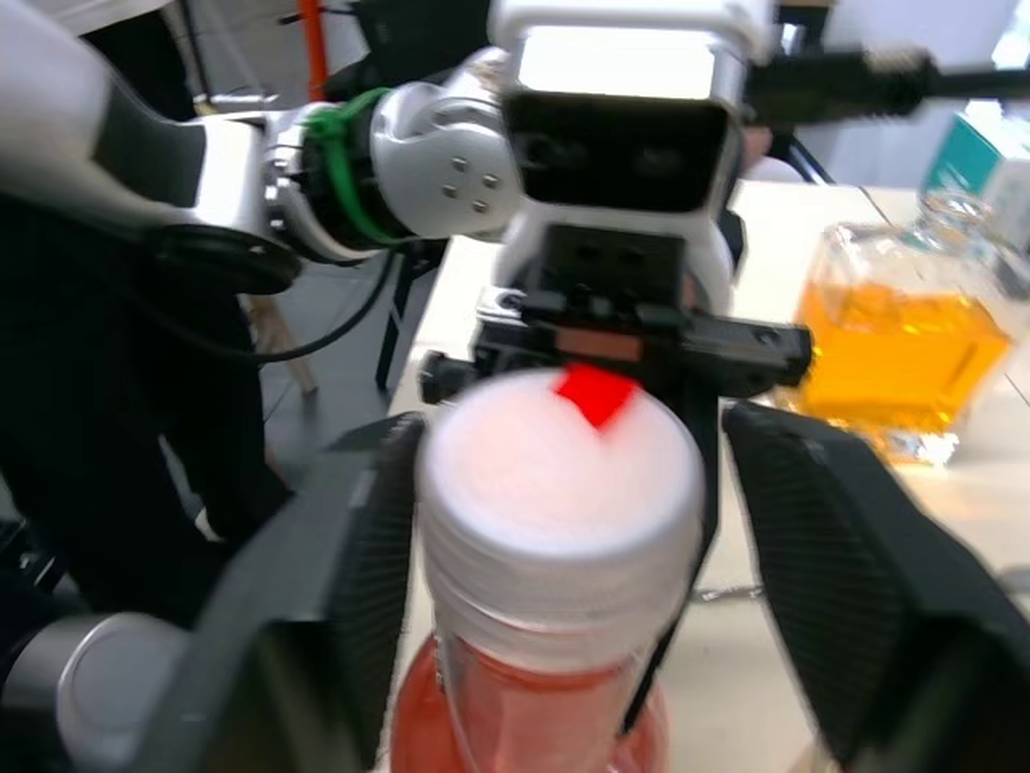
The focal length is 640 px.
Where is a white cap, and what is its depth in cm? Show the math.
Position in the image: (564, 524)
Opposite edges: (422, 520), (700, 520)
Span in pixels = 700 - 422 = 278 px
Real span: about 3.3 cm
Depth = focal length * real span / span in pixels = 640 * 3.3 / 278 = 7.6 cm
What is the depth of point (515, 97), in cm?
10.7
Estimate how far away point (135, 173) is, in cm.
24.3
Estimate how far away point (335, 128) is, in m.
0.243
